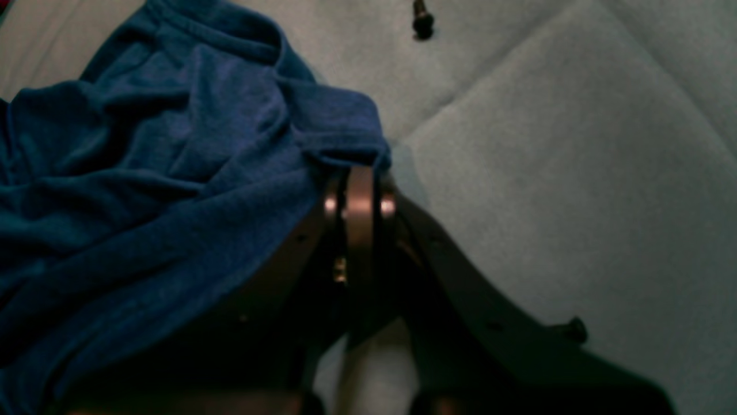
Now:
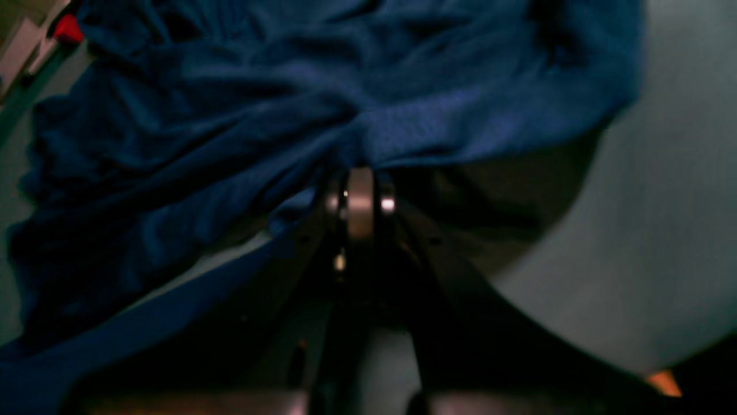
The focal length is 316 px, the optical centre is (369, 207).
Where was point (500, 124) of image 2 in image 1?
hidden
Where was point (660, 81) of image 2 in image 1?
hidden
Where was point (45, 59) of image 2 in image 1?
out of view
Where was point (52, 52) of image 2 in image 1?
out of view
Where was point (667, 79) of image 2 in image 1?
hidden
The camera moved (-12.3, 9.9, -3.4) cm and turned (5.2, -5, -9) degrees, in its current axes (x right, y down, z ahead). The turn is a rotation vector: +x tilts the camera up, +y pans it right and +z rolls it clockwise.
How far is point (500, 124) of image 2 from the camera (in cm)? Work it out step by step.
Match in image 1: hidden, so can't triangulate
Depth ≈ 15.6 cm
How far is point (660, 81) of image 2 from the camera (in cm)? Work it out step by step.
Match in image 1: hidden, so can't triangulate
Depth ≈ 15.8 cm
